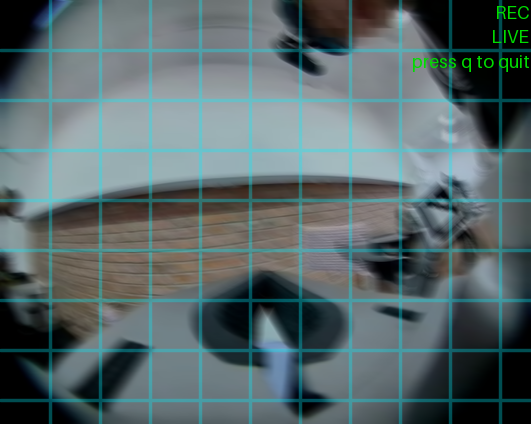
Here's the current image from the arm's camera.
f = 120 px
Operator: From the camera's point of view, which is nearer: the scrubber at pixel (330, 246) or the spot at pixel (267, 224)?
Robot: the scrubber at pixel (330, 246)
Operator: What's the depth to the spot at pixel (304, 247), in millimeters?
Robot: 224mm
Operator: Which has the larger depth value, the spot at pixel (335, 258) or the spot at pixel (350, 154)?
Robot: the spot at pixel (350, 154)
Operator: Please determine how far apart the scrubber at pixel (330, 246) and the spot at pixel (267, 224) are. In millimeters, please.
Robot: 535mm
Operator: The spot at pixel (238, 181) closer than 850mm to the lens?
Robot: yep
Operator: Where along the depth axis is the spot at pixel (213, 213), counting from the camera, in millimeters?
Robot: 669mm
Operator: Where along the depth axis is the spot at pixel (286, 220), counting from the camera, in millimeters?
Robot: 757mm
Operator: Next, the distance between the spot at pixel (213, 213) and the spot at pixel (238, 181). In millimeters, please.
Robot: 225mm
